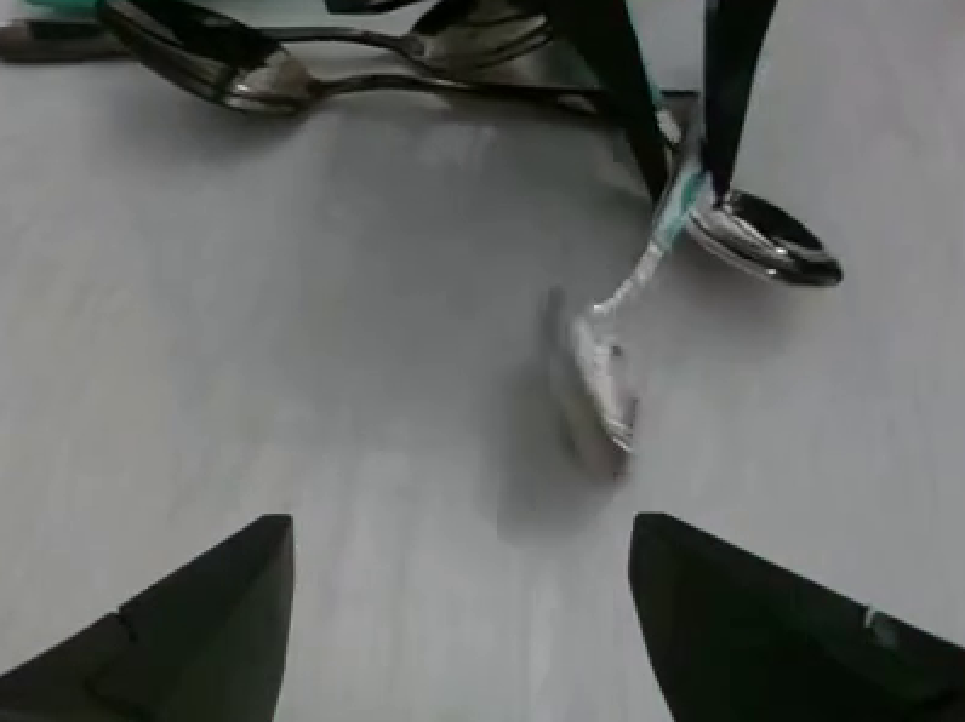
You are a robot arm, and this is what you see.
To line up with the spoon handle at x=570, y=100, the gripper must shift right.
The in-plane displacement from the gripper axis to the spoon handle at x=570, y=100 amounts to 2.0 inches right and 2.4 inches up.
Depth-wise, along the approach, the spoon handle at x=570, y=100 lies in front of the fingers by 7.4 inches.
